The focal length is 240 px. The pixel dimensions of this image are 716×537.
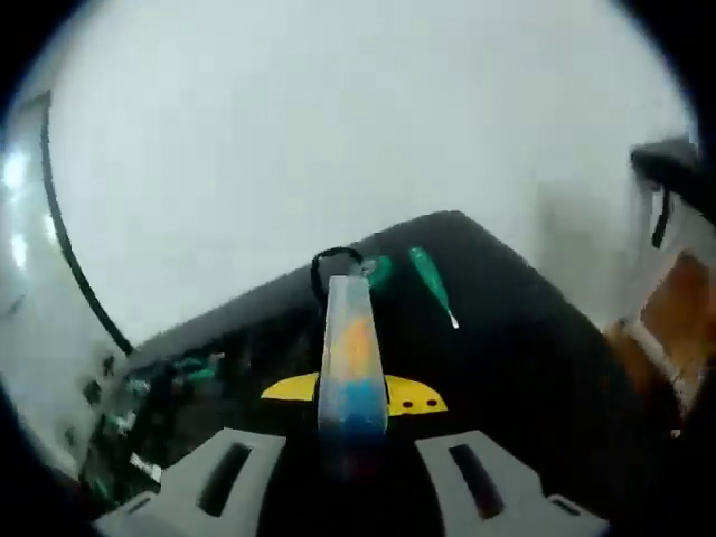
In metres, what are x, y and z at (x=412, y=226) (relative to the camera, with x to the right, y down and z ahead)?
(0.094, -0.068, 0.381)

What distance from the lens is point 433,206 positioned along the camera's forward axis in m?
0.365

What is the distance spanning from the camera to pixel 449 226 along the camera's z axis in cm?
33.4

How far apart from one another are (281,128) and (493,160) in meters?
0.355

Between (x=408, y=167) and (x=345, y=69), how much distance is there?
19.4 centimetres

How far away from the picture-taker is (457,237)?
296mm

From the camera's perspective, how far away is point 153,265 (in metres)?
0.432

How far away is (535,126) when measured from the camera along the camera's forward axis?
27.7 centimetres

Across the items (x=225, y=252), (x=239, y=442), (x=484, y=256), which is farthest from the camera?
(x=225, y=252)

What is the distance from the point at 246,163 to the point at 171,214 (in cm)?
21.5

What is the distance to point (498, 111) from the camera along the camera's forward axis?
0.280 m

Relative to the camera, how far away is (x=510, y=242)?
380mm

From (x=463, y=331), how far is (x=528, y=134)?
384mm

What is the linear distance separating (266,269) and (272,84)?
336 millimetres

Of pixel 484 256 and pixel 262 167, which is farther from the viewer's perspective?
pixel 262 167

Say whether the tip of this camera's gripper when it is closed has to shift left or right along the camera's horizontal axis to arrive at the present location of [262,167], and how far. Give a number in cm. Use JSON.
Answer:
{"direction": "left", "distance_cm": 16.6}

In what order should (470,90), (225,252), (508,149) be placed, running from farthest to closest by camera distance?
1. (225,252)
2. (508,149)
3. (470,90)

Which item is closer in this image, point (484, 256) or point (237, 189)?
point (484, 256)

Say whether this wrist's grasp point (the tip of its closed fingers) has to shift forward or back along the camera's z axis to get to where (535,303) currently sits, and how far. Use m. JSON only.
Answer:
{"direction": "forward", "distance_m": 0.024}

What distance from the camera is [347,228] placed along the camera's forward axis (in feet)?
1.275

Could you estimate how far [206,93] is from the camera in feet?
0.925

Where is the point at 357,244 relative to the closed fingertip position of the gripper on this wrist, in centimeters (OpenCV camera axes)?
(-0.8, -9.3, 26.1)

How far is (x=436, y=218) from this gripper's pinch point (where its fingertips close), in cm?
30.3

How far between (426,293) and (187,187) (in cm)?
45.7

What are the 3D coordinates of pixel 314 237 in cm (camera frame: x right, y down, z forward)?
(-6.9, -5.1, 39.6)

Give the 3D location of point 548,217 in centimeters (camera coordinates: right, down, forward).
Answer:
(38.8, -10.0, 35.0)
